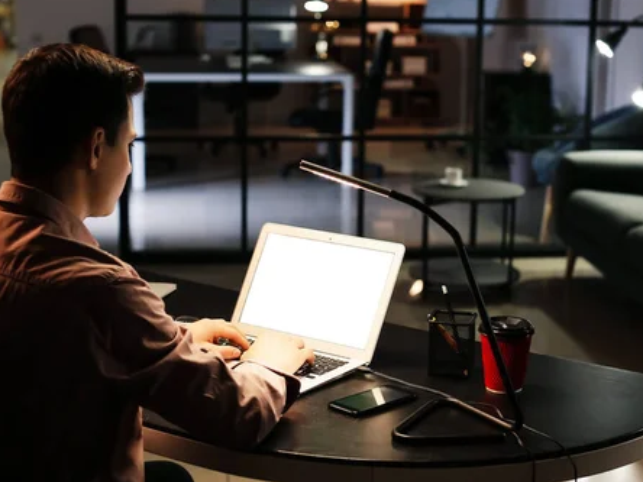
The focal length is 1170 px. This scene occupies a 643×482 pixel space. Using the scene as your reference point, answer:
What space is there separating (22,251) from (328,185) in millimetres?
5294

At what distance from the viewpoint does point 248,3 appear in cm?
586

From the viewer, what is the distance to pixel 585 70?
19.9 feet

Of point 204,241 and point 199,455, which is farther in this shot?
point 204,241

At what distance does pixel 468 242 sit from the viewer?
6276mm

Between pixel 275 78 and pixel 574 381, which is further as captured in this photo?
pixel 275 78

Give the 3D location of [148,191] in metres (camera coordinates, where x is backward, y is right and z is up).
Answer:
(-7.10, -1.04, 0.30)

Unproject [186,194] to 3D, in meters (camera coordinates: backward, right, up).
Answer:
(-7.04, -0.81, 0.28)

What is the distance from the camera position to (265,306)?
2.23 m

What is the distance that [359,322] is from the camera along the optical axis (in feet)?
6.88

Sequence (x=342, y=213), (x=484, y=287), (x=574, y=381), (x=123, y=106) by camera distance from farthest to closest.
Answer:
(x=342, y=213) > (x=484, y=287) > (x=574, y=381) > (x=123, y=106)

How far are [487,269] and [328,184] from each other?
1.51 meters

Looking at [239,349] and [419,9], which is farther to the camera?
[419,9]

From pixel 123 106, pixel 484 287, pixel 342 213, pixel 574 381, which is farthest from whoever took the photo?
pixel 342 213

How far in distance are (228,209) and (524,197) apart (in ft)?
5.38

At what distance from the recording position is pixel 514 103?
6.12m

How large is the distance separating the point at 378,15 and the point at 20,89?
451 cm

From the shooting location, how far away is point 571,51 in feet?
20.0

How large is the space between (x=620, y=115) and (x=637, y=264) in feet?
5.48

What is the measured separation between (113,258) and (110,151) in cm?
15

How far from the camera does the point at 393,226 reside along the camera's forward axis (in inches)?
260

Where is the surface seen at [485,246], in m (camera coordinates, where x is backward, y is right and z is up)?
(-6.23, 0.88, -0.03)

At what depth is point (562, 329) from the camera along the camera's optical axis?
4893mm
